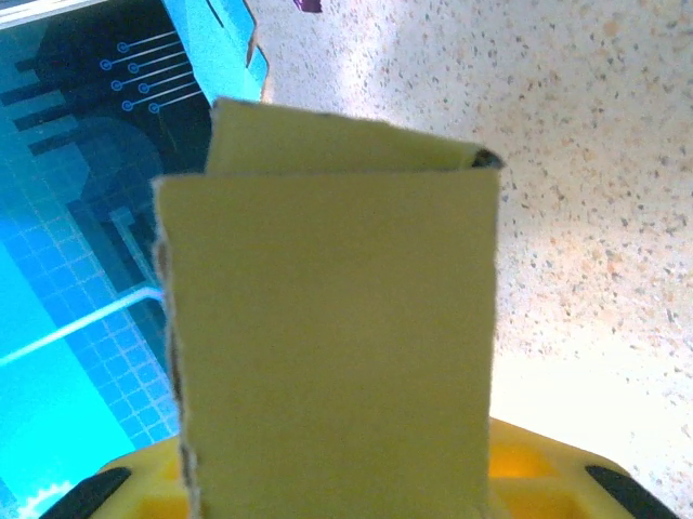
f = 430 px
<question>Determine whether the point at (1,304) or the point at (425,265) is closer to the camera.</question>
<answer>The point at (425,265)</answer>
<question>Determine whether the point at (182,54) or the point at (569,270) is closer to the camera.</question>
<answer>The point at (569,270)</answer>
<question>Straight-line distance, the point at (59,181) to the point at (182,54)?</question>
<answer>Roughly 312 millimetres</answer>
